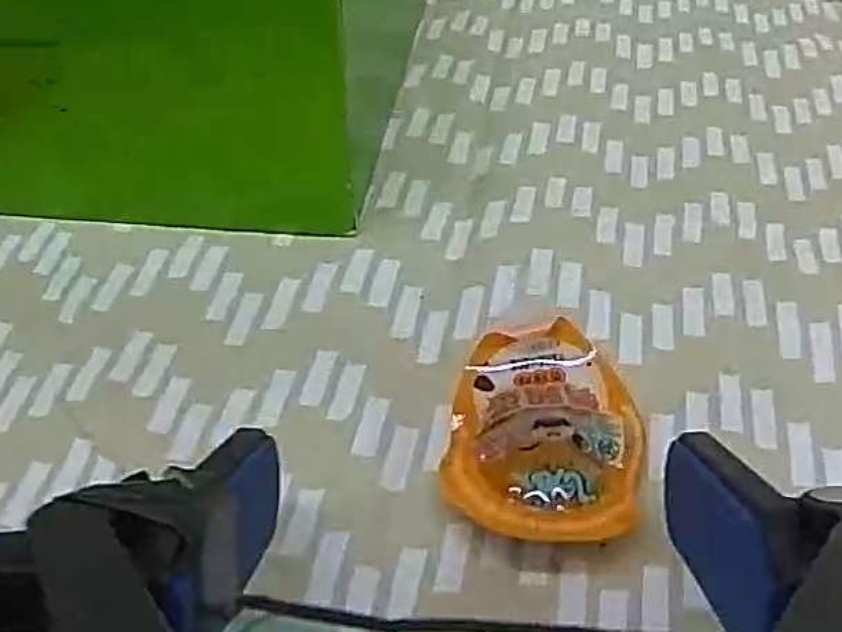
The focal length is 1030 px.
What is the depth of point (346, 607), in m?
0.155
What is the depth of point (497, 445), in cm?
16.7
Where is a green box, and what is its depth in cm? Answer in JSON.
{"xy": [172, 91], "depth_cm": 21.8}
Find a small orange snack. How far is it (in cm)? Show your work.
Pixel: (546, 427)
Edge pixels: (452, 419), (644, 437)
Size in the image = √((644 − 452)² + (437 − 419)²) = 193 px
Real size ≈ 3.4 cm
Distance from the camera = focal length × real size / size in the image = 1030 × 3.4 / 193 = 18.1 cm
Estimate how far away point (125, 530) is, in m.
0.094
